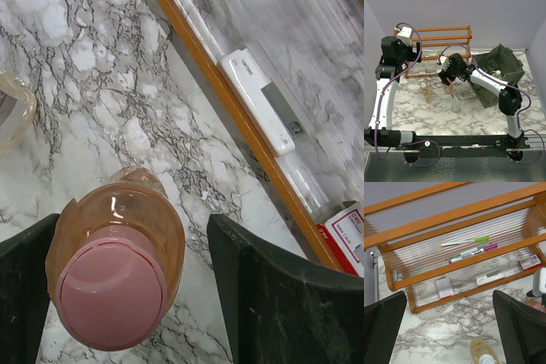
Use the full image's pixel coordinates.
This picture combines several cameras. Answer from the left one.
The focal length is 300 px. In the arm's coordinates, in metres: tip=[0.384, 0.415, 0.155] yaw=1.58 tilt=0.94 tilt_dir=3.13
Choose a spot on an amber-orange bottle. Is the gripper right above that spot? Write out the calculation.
Amber-orange bottle: at (121, 249)
Where the gripper would land: (135, 218)
Offset right in the picture ≈ -0.004 m
Offset up in the picture ≈ -0.004 m
Picture right, in the arm's axes = (cos(yaw), sin(yaw)) = (cos(1.58), sin(1.58)) = (-0.009, 1.000)
Picture up, in the arm's axes = (-sin(yaw), cos(yaw)) = (-1.000, -0.009)
Move = offset right · picture right + offset up · picture up = -0.004 · (-0.009, 1.000) + (-0.004) · (-1.000, -0.009) = (0.004, -0.004) m
Goal = tip + move = (0.384, 0.415) + (0.004, -0.004) = (0.388, 0.411) m
Length of the move = √(0.004² + (-0.004)²) = 0.006 m
Lined up (within 0.02 m)? 0.006 < 0.02, so yes
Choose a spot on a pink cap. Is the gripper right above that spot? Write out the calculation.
Pink cap: at (108, 299)
Where the gripper would land: (135, 218)
Offset right in the picture ≈ -0.007 m
Offset up in the picture ≈ -0.017 m
Picture right, in the arm's axes = (cos(yaw), sin(yaw)) = (cos(1.58), sin(1.58)) = (-0.009, 1.000)
Picture up, in the arm's axes = (-sin(yaw), cos(yaw)) = (-1.000, -0.009)
Move = offset right · picture right + offset up · picture up = -0.007 · (-0.009, 1.000) + (-0.017) · (-1.000, -0.009) = (0.017, -0.007) m
Goal = tip + move = (0.384, 0.415) + (0.017, -0.007) = (0.401, 0.408) m
Length of the move = √(0.017² + (-0.007)²) = 0.018 m
Lined up (within 0.02 m)? 0.018 < 0.02, so yes
